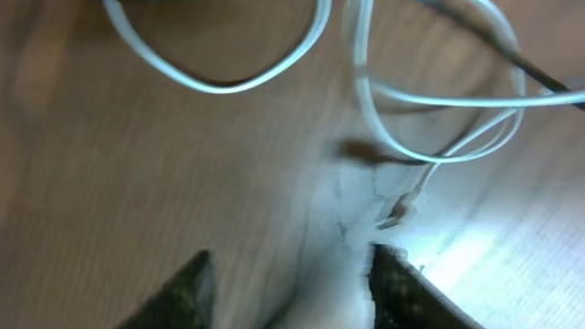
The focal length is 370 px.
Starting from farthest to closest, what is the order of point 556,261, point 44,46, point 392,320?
point 556,261 → point 44,46 → point 392,320

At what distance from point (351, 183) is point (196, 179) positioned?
0.083 metres

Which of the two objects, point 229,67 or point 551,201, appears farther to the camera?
point 551,201

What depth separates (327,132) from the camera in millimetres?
195

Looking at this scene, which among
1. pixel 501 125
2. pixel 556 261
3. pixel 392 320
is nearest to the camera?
pixel 392 320

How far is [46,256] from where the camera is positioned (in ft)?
0.660

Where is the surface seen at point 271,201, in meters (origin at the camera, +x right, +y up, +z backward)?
(-0.012, -0.020, -0.204)

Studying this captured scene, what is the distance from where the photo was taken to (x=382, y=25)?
181 mm

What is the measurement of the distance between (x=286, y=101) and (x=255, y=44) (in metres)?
0.032

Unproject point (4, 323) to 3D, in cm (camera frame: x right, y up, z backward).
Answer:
(-16.6, -9.1, -21.2)

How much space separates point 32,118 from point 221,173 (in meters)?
0.096

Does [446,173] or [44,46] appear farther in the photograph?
[446,173]

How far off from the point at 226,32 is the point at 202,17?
13 millimetres

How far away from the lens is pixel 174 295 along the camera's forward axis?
77mm

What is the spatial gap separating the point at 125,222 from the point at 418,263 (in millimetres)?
169

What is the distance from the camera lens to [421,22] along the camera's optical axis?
18.2 cm

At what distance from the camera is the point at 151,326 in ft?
0.218

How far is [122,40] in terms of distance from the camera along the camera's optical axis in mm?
171

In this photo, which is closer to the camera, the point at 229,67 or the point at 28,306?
the point at 229,67

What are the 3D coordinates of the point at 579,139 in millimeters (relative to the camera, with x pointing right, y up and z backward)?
(161, 14, -210)

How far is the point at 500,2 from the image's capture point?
183mm

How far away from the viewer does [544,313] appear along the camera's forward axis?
0.809ft

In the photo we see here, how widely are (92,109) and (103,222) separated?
0.062 metres
